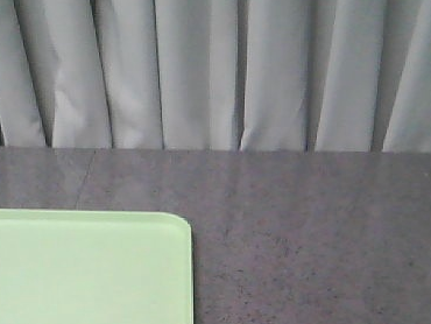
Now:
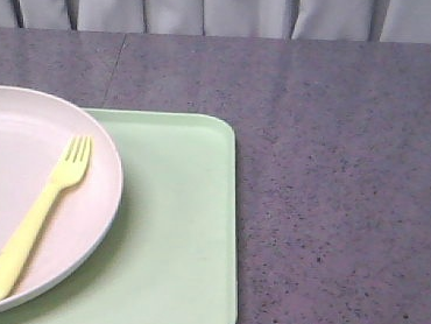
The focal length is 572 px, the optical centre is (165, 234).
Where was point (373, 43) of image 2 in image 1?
[309, 152]
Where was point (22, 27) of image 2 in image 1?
[3, 145]
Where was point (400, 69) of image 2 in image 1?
[332, 172]
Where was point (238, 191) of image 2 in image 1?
[195, 276]
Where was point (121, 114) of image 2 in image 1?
[91, 215]
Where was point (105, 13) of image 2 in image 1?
[77, 132]
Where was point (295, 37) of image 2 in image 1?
[242, 149]
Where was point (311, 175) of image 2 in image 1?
[259, 261]
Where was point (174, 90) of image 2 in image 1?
[138, 194]
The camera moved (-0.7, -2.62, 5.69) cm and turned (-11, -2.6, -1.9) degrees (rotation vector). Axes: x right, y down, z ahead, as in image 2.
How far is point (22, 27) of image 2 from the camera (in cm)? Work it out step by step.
Same point in image 1: (3, 145)
Lens distortion: small
Without the rotation = (3, 145) rotated by (11, 2.6, 1.9) degrees = (28, 24)
Parallax in x = 28 - 22 = 6 px, too small to triangulate
Depth by eye ≈ 69.7 cm
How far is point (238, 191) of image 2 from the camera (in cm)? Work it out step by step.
Same point in image 1: (195, 276)
Lens distortion: small
Without the rotation = (195, 276) rotated by (11, 2.6, 1.9) degrees = (222, 167)
Parallax in y = 167 - 191 = -24 px
Pixels from centre = 167 - 234 = -67 px
Depth = (focal length · move down - pixels from centre · move ahead) / parallax = (572 · (-2.62) - (-67) · 5.69) / (-24) = (-1498.64 - (-381.23)) / (-24) = -1117.41 / (-24) = 46.6 cm
